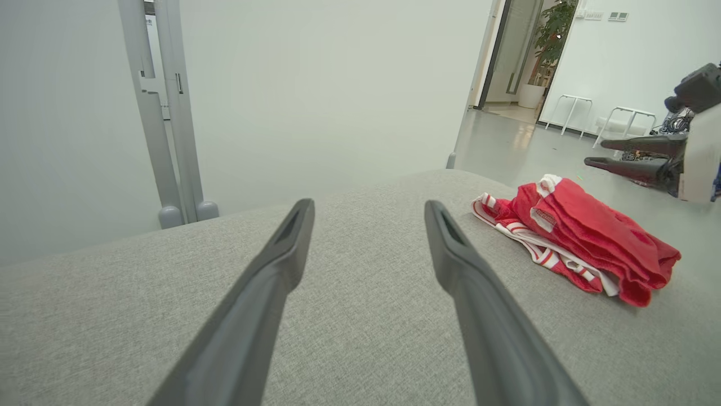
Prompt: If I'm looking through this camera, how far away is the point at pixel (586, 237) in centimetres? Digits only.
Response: 29.0

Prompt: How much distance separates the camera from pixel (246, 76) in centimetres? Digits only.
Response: 55.9

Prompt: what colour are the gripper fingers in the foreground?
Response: dark grey

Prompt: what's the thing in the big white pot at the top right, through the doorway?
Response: a leafy green plant

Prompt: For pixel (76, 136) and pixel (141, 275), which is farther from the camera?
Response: pixel (76, 136)

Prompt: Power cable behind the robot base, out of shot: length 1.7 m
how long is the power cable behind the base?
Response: 1.7 m

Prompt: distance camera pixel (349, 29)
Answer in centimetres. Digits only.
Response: 65.4

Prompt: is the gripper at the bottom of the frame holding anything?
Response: No, its fingers are open and empty.

